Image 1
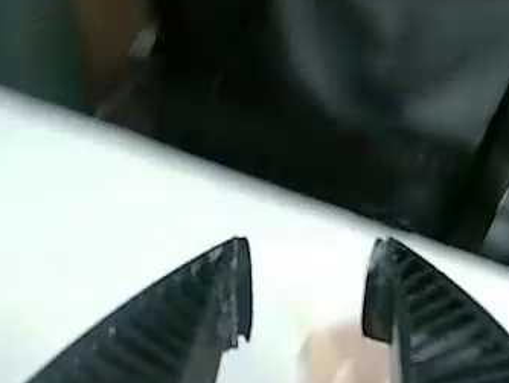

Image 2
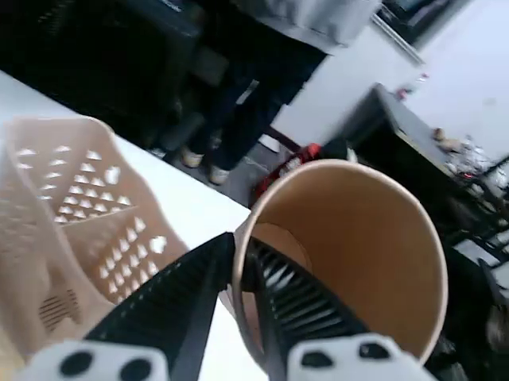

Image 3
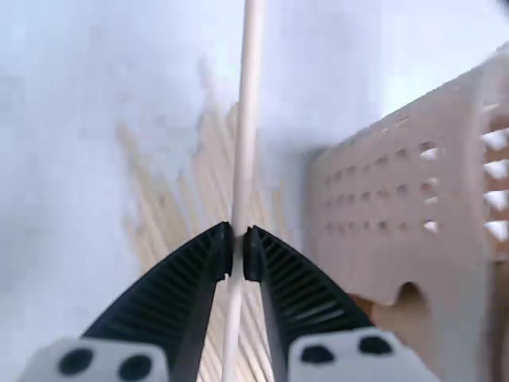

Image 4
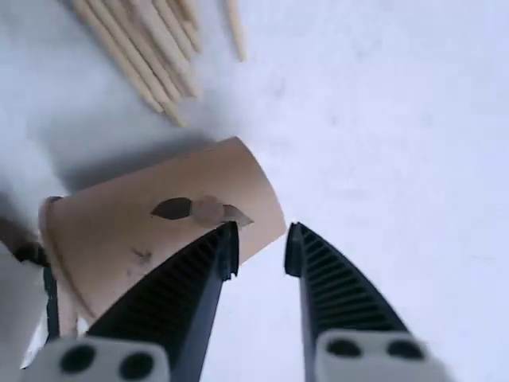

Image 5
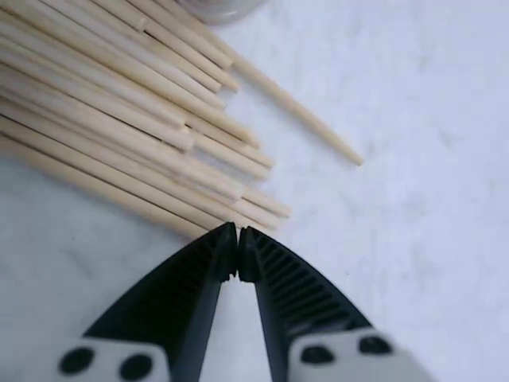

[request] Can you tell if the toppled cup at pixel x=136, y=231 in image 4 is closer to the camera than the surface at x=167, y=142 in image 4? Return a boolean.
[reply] True
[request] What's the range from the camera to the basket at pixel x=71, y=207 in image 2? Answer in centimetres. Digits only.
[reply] 33.0
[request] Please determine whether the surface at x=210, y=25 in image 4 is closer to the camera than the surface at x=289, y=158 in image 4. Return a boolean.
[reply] True
